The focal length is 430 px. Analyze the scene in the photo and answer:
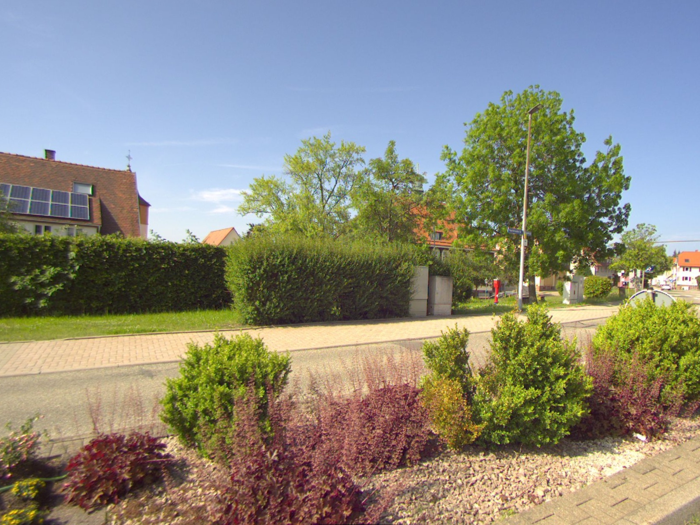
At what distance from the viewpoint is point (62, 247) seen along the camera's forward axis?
12.2 meters

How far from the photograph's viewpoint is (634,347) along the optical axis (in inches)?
167

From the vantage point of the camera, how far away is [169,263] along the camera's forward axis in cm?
1358

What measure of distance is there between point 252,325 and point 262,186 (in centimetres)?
3741

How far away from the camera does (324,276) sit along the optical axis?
10935mm

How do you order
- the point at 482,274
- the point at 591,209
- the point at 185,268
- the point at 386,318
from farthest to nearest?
the point at 482,274 > the point at 591,209 > the point at 185,268 > the point at 386,318

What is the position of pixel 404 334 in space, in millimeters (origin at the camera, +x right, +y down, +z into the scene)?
(1282, 1604, 10015)

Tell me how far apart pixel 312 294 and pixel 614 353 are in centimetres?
746

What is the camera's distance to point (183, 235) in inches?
587

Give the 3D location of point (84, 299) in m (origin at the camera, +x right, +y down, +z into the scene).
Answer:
(-7.60, 1.01, 12.51)

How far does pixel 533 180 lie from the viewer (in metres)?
23.3

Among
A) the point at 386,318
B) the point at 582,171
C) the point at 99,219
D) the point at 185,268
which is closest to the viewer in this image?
the point at 386,318

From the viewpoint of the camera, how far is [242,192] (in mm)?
42262

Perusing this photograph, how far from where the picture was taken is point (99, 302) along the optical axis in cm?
1272

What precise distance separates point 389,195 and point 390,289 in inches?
133

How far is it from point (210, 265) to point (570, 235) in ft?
55.3

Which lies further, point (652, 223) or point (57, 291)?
point (652, 223)

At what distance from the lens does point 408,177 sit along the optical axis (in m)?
13.4

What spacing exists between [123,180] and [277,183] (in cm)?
1549

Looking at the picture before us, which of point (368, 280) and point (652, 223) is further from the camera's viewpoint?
point (652, 223)

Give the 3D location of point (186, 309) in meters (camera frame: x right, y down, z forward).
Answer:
(-4.83, 1.34, 12.86)

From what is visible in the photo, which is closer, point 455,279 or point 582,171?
point 455,279

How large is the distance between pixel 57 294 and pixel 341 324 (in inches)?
315
